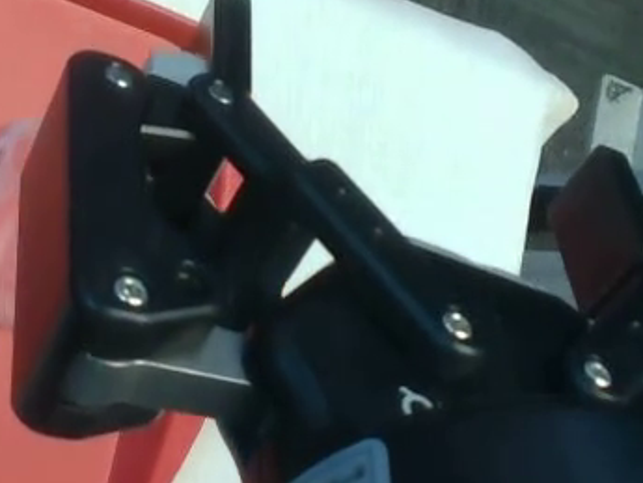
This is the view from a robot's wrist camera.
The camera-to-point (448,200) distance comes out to 659 mm.
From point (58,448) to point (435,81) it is 296 mm.
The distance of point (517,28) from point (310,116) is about 1219 mm.
